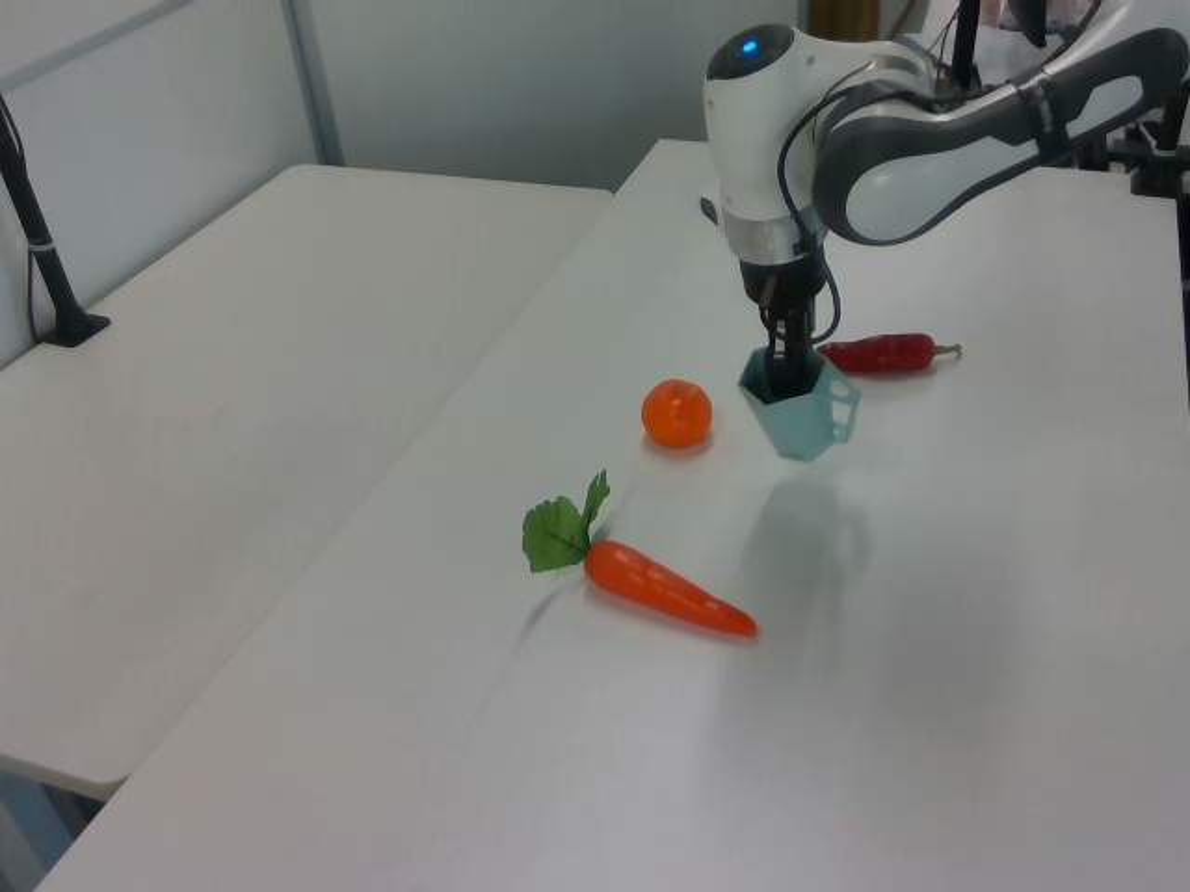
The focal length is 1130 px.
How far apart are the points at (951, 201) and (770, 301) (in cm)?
21.4
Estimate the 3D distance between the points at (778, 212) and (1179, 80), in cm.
29.6
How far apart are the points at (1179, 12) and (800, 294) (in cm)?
35.1
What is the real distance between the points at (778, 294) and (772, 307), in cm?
1.6
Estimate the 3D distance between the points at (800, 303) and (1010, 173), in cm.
23.3
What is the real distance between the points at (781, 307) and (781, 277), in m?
0.032
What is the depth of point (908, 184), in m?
0.795
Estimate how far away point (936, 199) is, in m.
0.806
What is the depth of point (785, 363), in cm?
100.9
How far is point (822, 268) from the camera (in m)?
0.992
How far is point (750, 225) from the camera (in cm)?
93.5
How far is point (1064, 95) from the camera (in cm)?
76.5
